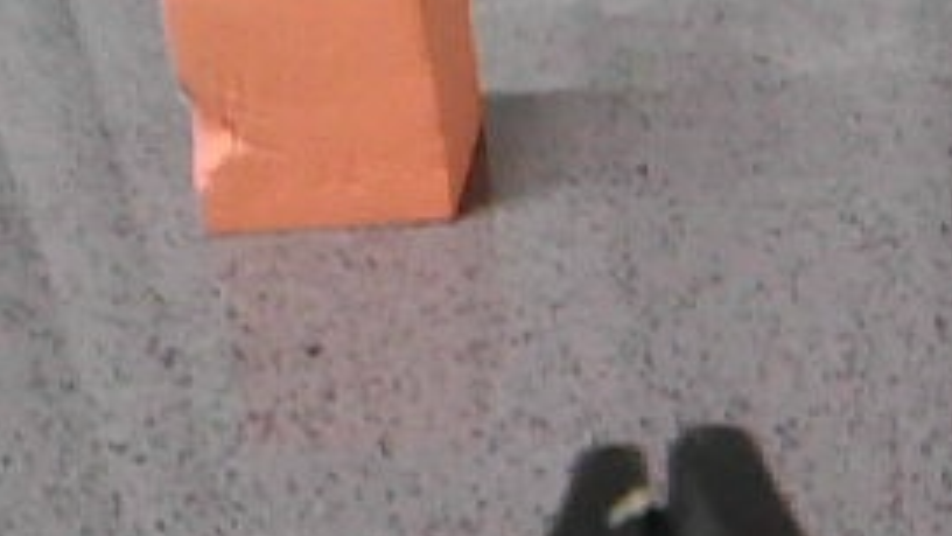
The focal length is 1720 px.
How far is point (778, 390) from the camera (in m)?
0.328
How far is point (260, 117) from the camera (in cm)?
39.5
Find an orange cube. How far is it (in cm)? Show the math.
Pixel: (313, 15)
Endpoints: (178, 74), (475, 54)
Span in the image = sqrt((475 - 178)**2 + (74 - 54)**2) = 298 px
Physical span ~ 7.2 cm
Distance = focal length * physical span / span in the image = 1720 * 7.2 / 298 = 41.6 cm
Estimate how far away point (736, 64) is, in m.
0.483
